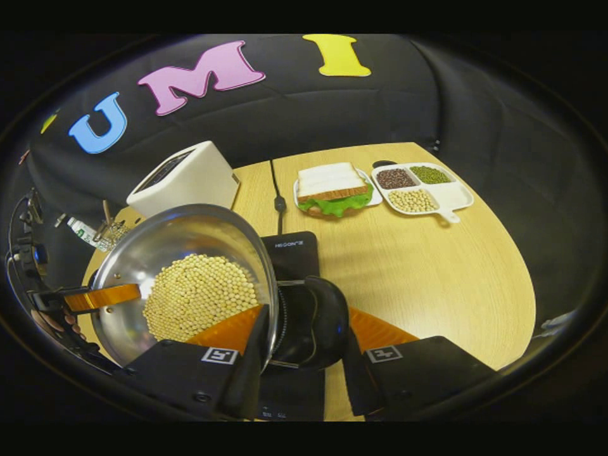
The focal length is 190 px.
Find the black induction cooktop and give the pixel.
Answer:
[292,253]

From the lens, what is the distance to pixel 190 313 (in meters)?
0.160

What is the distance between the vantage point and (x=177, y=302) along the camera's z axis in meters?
0.170

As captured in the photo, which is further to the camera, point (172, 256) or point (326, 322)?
point (172, 256)

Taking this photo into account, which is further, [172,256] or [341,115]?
[341,115]

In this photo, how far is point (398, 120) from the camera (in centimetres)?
46.7

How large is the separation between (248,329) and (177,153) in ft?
1.324

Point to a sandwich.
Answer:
(333,183)

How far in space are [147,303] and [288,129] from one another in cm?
59.9

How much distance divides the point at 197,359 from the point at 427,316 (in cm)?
21.5

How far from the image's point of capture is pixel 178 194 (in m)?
0.216

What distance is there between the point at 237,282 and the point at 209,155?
0.263 meters

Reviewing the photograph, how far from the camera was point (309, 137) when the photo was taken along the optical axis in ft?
1.785

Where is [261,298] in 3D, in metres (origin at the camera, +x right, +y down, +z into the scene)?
(-0.040, 0.074, 0.164)

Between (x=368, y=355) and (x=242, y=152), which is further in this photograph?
(x=242, y=152)

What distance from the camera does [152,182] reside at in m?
0.222

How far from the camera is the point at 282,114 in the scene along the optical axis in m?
0.464

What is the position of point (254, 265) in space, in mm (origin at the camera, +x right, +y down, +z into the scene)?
(-49, 42, 183)

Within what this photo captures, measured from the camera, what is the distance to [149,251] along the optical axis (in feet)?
0.644
